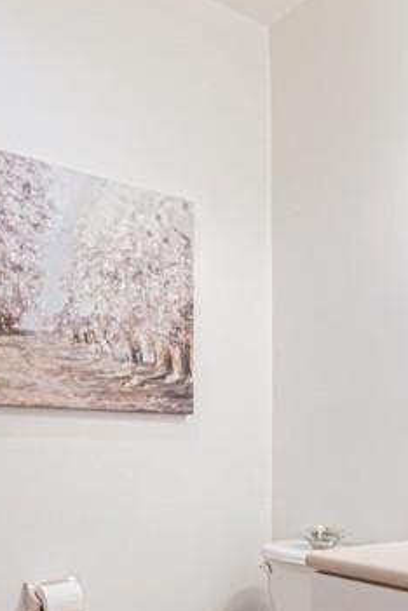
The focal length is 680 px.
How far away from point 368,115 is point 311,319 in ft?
2.13

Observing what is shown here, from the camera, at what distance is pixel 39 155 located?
6.89 feet

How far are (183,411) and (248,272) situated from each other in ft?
1.93

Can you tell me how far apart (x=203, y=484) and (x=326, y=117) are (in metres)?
1.29

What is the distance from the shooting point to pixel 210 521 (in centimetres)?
221

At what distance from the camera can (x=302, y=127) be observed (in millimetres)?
2479

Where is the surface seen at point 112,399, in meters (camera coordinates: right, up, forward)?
(-0.28, -0.29, 2.06)

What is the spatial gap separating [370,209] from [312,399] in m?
0.63

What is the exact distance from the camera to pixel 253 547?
229 centimetres

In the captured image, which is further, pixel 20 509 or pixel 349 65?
pixel 349 65

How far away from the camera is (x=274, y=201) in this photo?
2.56m

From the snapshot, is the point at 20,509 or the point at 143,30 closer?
the point at 20,509

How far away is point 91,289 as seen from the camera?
6.83 feet

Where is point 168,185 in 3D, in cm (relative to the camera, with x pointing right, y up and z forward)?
(-11, 38, 234)

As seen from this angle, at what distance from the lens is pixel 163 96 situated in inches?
94.1

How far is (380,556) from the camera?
138 centimetres

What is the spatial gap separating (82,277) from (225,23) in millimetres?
1129

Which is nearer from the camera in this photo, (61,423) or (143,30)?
(61,423)

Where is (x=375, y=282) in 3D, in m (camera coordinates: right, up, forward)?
(0.52, 0.06, 2.09)

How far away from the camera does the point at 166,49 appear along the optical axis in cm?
243

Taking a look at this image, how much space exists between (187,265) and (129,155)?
1.26 ft
